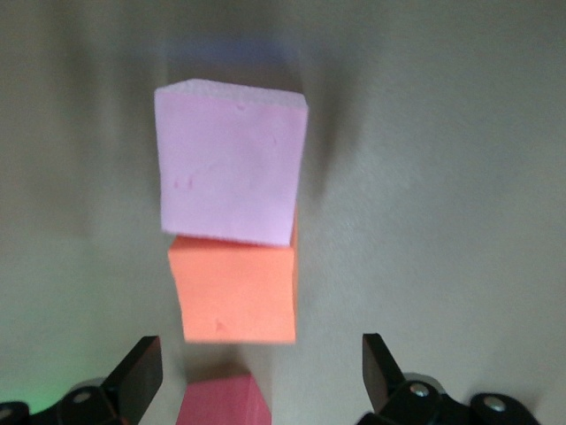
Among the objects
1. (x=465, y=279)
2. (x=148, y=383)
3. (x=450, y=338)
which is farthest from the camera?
(x=450, y=338)

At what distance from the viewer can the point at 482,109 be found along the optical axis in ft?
0.619

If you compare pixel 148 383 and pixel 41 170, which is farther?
pixel 41 170

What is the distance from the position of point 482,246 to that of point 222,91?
192 mm

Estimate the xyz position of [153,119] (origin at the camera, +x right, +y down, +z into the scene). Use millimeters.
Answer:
(-76, -54, 196)

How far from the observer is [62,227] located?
22.8cm

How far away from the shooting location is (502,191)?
20.9cm

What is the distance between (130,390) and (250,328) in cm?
7.7

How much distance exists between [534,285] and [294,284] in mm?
177

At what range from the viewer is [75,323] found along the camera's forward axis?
0.870 ft

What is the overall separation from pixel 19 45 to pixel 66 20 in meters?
0.031

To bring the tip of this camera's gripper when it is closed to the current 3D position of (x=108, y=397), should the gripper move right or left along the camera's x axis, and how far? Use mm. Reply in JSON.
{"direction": "left", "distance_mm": 46}

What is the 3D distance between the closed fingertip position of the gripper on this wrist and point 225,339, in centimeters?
3.6

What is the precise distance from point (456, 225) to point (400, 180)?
0.167 feet

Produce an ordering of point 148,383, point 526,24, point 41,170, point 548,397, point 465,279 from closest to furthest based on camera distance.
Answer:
point 148,383
point 526,24
point 41,170
point 465,279
point 548,397

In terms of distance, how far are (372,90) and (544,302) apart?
20.0cm

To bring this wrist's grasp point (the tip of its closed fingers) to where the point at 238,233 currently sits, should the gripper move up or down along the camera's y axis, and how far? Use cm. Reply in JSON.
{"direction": "up", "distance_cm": 5.1}

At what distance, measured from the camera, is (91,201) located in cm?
22.0

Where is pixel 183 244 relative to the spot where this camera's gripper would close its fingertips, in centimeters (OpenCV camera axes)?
(-3.9, -4.5, 0.3)

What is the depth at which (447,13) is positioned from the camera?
0.556ft

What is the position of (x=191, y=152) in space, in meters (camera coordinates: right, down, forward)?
(-0.039, -0.025, 0.141)

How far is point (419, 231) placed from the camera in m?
0.223

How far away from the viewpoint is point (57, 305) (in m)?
0.258

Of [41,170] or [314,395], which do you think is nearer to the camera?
[41,170]

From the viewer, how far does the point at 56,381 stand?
29.5 centimetres

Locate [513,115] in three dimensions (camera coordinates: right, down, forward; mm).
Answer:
(128, -55, 190)
